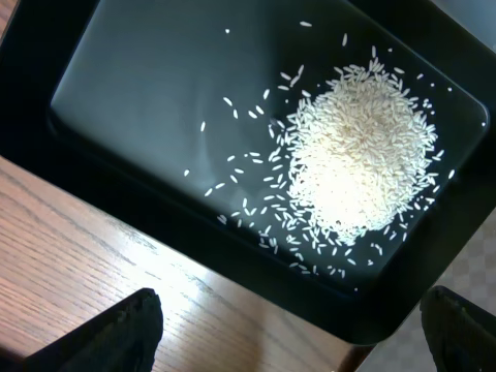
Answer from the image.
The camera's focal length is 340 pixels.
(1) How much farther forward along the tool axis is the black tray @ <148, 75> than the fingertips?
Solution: approximately 0.142 meters
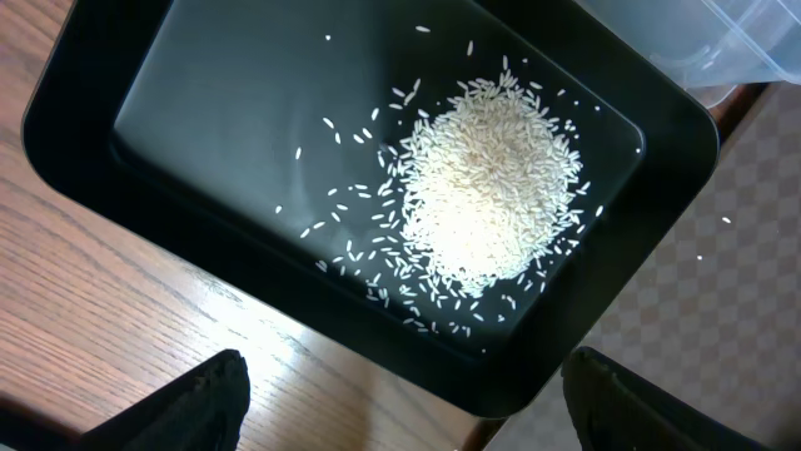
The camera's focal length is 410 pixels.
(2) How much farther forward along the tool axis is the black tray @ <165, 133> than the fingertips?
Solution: approximately 0.136 meters
